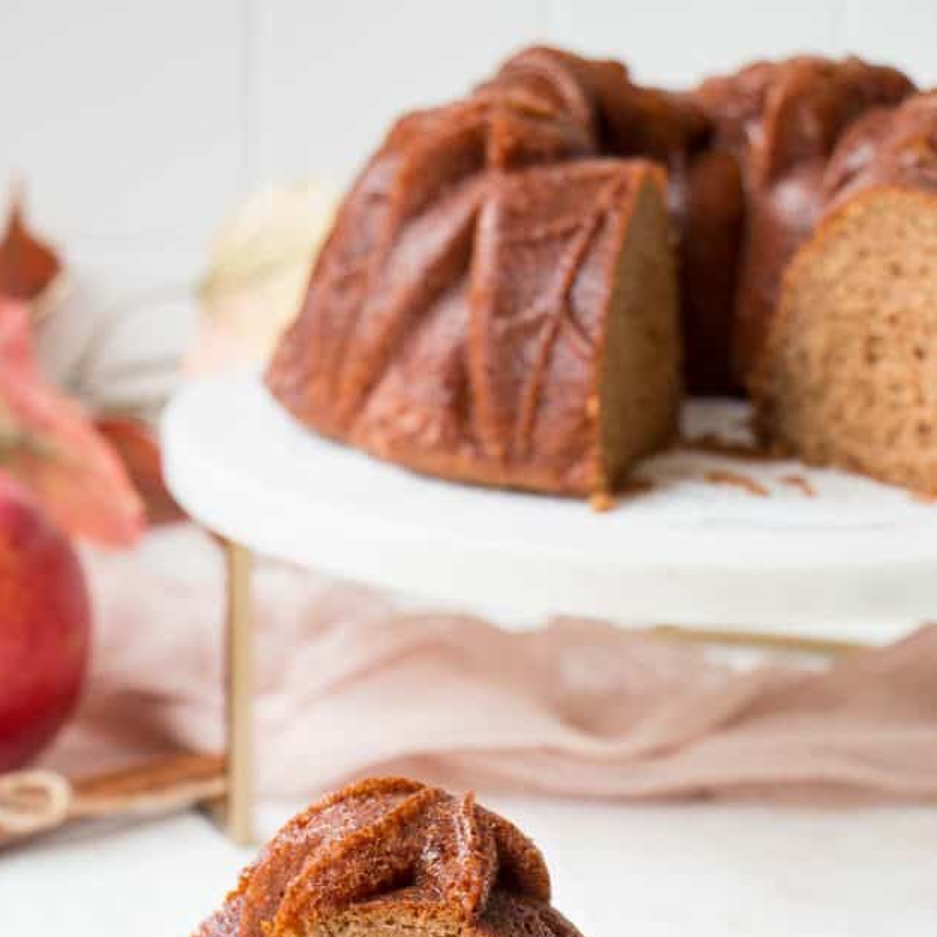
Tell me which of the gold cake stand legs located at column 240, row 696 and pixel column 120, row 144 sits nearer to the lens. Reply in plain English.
Of the gold cake stand legs located at column 240, row 696 and pixel column 120, row 144, nearest the camera position is the gold cake stand legs located at column 240, row 696.

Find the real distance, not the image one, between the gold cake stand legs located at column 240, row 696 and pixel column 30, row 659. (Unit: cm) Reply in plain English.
Measured in 3D, the distance from the gold cake stand legs located at column 240, row 696 to pixel column 30, row 659 is 5.3 cm.

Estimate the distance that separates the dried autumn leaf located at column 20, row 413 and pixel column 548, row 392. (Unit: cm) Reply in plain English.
From the dried autumn leaf located at column 20, row 413 to pixel column 548, row 392 it is 23.6 cm.

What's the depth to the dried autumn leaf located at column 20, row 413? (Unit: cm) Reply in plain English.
Relative to the camera, the dried autumn leaf located at column 20, row 413 sits at a depth of 90.5 cm.

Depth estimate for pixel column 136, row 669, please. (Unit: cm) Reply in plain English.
From the viewpoint of this photo, pixel column 136, row 669 is 87.4 cm away.

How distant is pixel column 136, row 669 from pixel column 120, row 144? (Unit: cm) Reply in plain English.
The actual distance between pixel column 120, row 144 and pixel column 136, row 669 is close to 27.0 cm.

